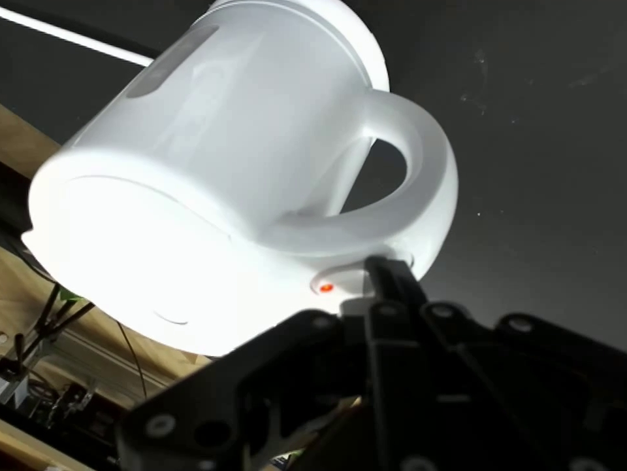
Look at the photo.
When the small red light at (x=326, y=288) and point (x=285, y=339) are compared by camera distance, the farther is the small red light at (x=326, y=288).
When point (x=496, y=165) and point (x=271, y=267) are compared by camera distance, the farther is point (x=496, y=165).
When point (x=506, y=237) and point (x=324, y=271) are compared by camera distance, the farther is point (x=506, y=237).
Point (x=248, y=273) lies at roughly 17.4 cm from the camera.
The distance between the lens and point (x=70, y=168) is 16.7 cm.
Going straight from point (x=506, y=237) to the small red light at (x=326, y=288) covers 23.0 cm.
